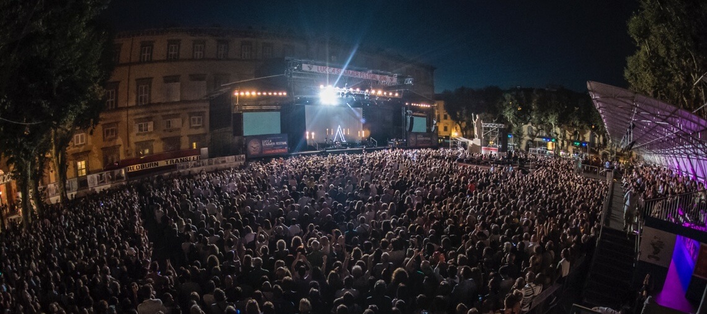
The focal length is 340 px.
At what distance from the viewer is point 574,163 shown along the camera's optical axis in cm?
2116

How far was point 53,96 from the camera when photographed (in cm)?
1044

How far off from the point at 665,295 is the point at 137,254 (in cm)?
1007

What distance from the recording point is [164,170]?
18.6 meters

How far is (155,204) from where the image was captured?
10.6 meters

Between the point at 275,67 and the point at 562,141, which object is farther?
the point at 562,141

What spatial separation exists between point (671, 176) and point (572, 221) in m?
11.8

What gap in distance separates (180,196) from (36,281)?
21.7ft

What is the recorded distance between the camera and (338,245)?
6234 millimetres

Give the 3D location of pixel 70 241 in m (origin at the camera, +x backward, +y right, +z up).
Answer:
(-7.32, -6.09, -1.83)

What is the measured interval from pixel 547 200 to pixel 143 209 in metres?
12.6

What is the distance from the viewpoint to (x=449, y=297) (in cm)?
479

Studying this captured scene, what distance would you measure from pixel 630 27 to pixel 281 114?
21378 millimetres

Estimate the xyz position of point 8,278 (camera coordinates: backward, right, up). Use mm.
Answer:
(-5918, -6000, -2113)

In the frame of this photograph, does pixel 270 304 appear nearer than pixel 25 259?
Yes

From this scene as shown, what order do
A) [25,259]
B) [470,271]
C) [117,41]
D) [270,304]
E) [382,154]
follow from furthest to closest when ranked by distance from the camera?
[117,41]
[382,154]
[25,259]
[470,271]
[270,304]

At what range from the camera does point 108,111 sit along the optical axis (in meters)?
26.2

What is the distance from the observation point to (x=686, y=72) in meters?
13.3

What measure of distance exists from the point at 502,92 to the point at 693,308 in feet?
145

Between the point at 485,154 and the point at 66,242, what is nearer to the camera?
the point at 66,242

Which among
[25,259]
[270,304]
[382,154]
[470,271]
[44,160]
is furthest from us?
[382,154]

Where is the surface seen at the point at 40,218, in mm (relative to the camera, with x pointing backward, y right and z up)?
(-10852, -9993, -1957)

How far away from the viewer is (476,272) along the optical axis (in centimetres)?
504
